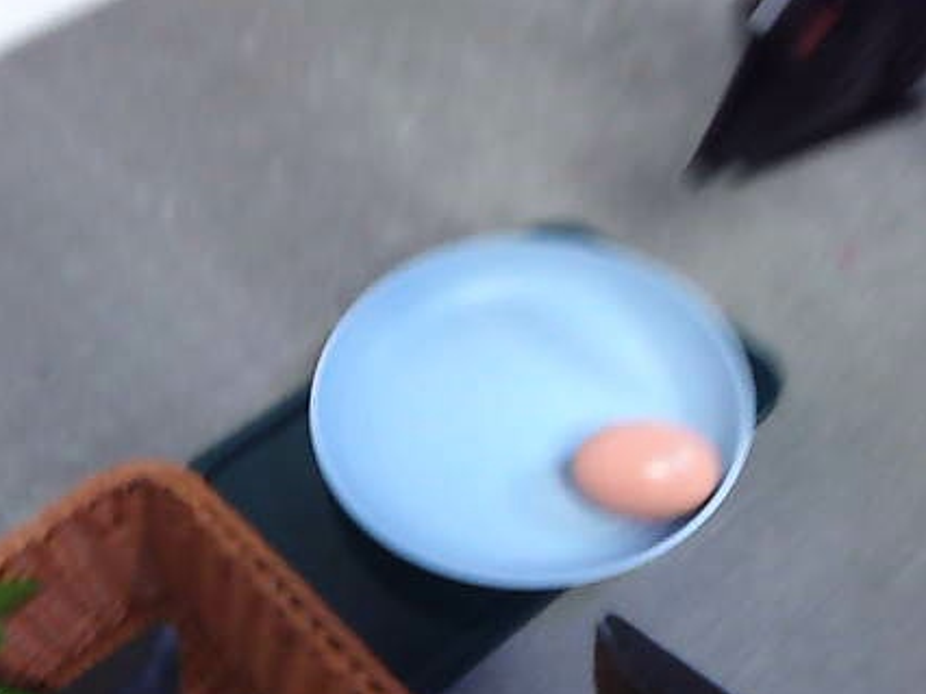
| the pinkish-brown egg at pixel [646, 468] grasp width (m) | 0.047 |
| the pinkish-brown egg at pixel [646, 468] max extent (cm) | 6.6 |
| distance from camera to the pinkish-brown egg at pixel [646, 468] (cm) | 44.2 |
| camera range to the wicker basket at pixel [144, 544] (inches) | 17.0 |
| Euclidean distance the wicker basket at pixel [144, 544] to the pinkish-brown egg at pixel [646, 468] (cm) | 22.5 |
